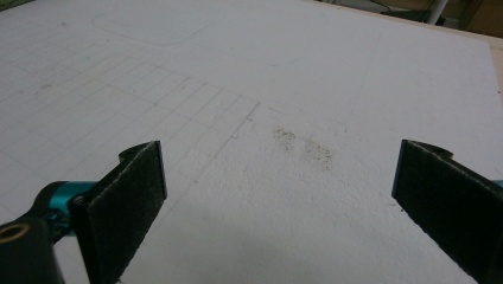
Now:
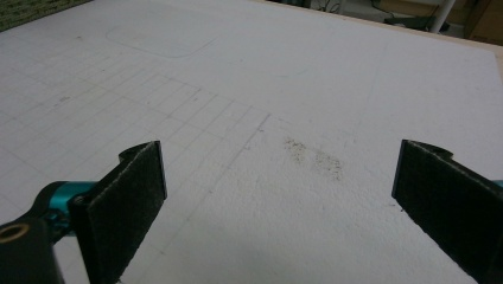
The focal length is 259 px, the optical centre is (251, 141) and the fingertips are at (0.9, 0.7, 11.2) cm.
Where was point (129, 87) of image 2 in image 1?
[114, 75]
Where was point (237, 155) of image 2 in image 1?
[225, 144]
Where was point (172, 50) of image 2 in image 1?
[161, 38]
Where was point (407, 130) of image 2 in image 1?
[400, 120]
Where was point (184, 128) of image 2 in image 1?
[170, 117]
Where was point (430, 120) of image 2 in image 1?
[423, 109]
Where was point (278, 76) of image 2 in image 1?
[269, 65]
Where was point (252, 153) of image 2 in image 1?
[240, 142]
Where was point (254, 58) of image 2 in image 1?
[245, 47]
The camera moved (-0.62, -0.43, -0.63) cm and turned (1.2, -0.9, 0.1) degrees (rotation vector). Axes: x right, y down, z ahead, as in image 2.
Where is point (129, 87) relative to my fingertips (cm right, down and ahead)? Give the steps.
Same point in image 1: (114, 75)
Lens distortion: small
With the camera's turn undone = (114, 75) rotated by (-1.2, 0.9, -0.1) degrees = (120, 81)
Shift in x = 120 - 129 = -9 px, too small to triangulate
Estimated depth ≈ 26.2 cm
Right of the camera = (x - centre x) × depth / focal length = (129 - 251) × 26.2 / 259 = -12.3 cm
Down from the camera = (y - centre y) × depth / focal length = (87 - 141) × 26.2 / 259 = -5.5 cm
Offset = (right, down, depth) - fingertips = (-12.3, -5.5, 26.2) - (0.9, 0.7, 11.2) = (-13.2, -6.2, 15.0) cm
Between the fingers? no
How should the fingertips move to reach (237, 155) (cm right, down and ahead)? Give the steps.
Same point in image 1: (225, 144)
Lens distortion: small
With the camera's turn undone = (225, 144) rotated by (-1.2, 0.9, -0.1) degrees = (229, 149)
Shift in x = 229 - 237 = -8 px, too small to triangulate
Estimated depth ≈ 20.0 cm
Right of the camera = (x - centre x) × depth / focal length = (237 - 251) × 20.0 / 259 = -1.1 cm
Down from the camera = (y - centre y) × depth / focal length = (155 - 141) × 20.0 / 259 = 1.1 cm
Offset = (right, down, depth) - fingertips = (-1.1, 1.1, 20.0) - (0.9, 0.7, 11.2) = (-2.0, 0.4, 8.8) cm
Between the fingers? no
